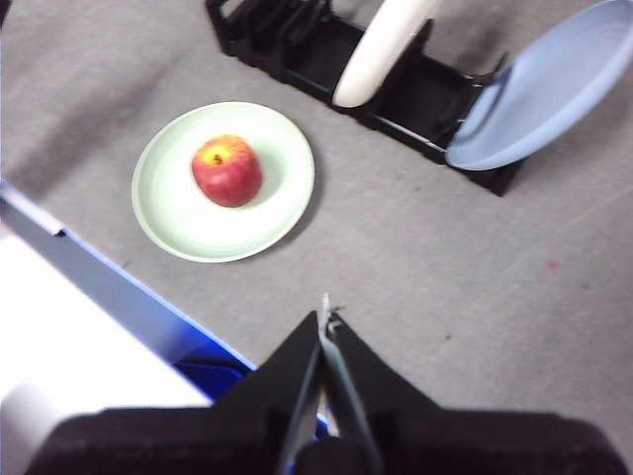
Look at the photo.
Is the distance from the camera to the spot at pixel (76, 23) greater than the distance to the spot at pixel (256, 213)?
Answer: Yes
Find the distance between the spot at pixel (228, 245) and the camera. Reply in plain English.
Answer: Around 479 millimeters.
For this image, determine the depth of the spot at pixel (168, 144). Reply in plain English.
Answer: The spot at pixel (168, 144) sits about 522 millimeters away.
